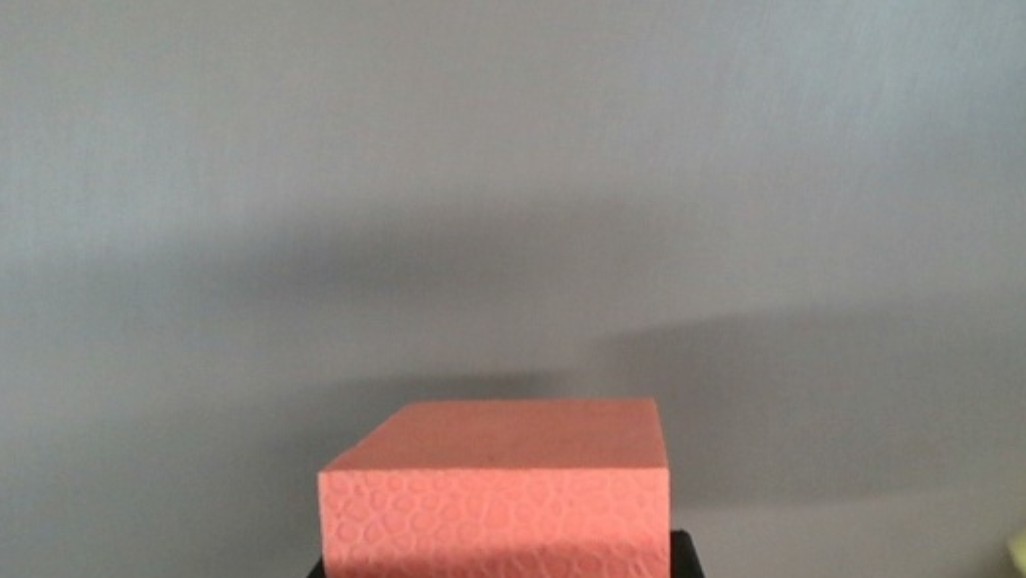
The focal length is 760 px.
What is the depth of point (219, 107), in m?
0.24
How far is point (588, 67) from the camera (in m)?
0.24
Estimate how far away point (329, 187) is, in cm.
24.7
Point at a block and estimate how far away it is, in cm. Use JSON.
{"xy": [494, 531], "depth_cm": 12.3}
